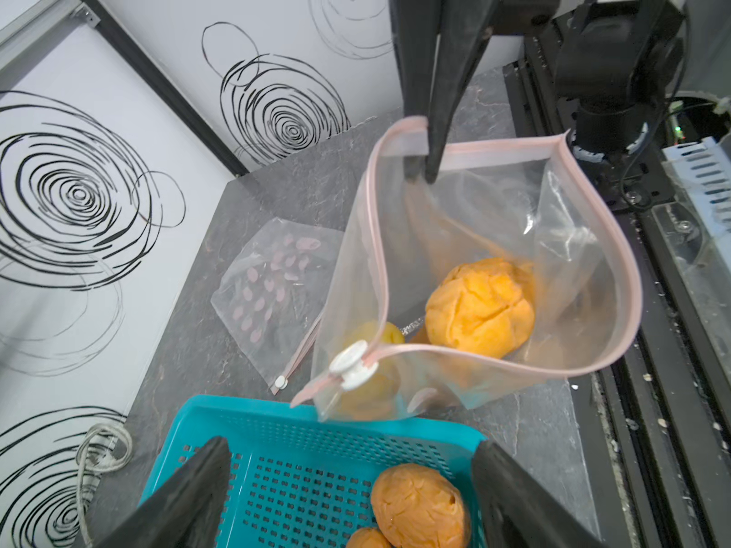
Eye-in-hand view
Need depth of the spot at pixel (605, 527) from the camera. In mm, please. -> 240 millimeters
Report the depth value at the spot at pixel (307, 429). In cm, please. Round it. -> 29 centimeters
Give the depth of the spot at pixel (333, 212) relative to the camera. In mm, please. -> 573 millimeters
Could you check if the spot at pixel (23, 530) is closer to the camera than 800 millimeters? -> yes
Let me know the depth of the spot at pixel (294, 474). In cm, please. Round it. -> 36 centimeters
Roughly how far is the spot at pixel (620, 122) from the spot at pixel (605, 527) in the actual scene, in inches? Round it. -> 14 inches
